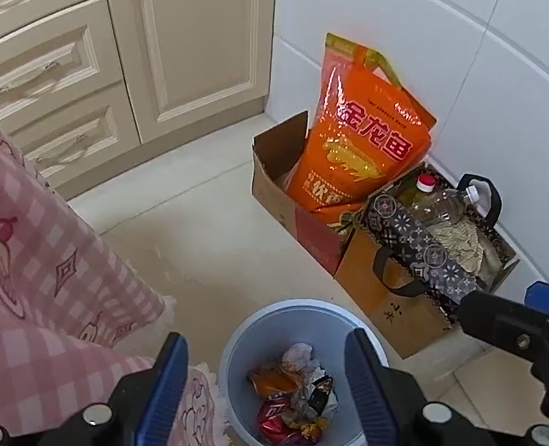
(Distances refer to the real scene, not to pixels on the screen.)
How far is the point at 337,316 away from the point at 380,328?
283 mm

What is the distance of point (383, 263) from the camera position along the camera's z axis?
549mm

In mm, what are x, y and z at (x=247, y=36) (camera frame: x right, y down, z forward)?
(-66, -490, 914)

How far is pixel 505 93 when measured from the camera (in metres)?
0.502

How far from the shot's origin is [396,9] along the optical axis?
59.7cm

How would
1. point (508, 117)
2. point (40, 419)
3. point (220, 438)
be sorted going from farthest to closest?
point (508, 117) → point (220, 438) → point (40, 419)

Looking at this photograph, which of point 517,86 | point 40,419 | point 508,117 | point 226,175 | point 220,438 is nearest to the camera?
point 40,419

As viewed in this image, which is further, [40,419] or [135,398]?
[40,419]

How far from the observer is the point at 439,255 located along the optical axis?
590 mm

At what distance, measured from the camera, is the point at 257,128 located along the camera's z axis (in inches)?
45.29

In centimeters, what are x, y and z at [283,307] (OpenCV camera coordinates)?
(1.3, 12.6, 56.2)

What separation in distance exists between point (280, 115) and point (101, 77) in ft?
1.815

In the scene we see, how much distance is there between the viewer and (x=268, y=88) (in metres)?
1.097

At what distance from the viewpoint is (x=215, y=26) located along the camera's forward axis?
836 mm

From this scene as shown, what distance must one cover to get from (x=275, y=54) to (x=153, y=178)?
0.483 m

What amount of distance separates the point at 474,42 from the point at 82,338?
2.153 feet

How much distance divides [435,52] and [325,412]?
27.23 inches

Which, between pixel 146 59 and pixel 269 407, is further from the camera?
pixel 146 59

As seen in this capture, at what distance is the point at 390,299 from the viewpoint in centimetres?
72.0

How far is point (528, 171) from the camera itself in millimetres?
528

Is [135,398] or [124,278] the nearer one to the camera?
[135,398]

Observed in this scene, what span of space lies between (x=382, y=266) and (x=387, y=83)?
37.2 centimetres

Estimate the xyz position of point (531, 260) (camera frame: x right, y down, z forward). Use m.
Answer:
(0.476, 0.061, 0.589)
